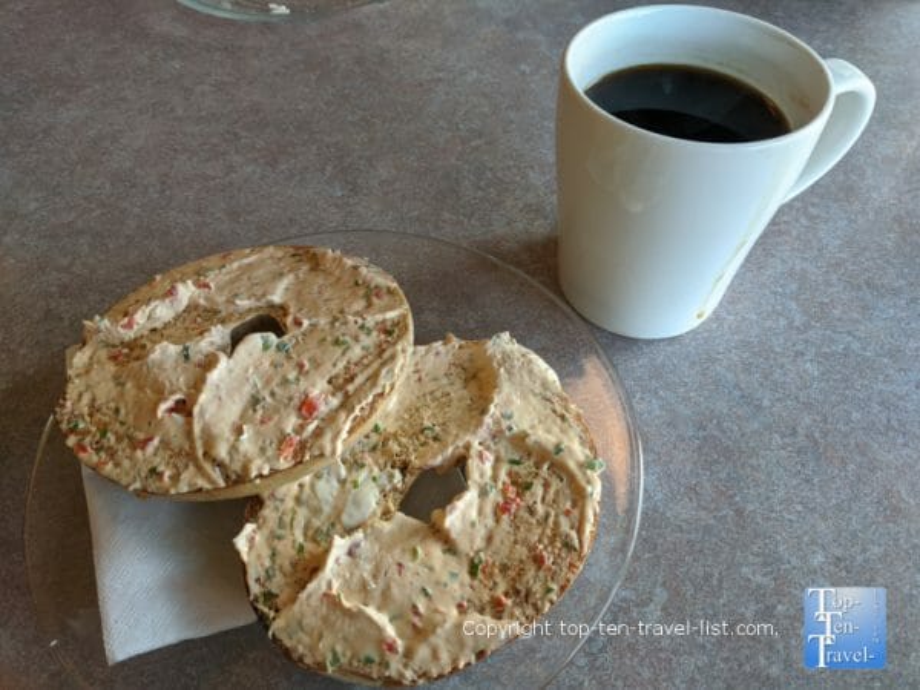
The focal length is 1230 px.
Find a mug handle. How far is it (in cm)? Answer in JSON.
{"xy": [839, 121], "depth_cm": 41.2}
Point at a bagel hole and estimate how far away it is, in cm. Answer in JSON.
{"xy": [433, 491], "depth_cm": 38.5}
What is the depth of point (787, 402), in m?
0.439
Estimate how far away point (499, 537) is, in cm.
36.7
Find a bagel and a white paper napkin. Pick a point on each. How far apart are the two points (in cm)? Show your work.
Bagel: pixel (450, 558), depth: about 36.1 cm
White paper napkin: pixel (163, 568), depth: about 37.4 cm
Gap across the image: about 8.8 cm
Depth gap = 37.4 - 36.1 = 1.3 cm
Straight-line distance = sqrt(gap across the image^2 + depth gap^2) = sqrt(8.8^2 + 1.3^2) = 8.9 cm
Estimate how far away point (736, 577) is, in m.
0.395
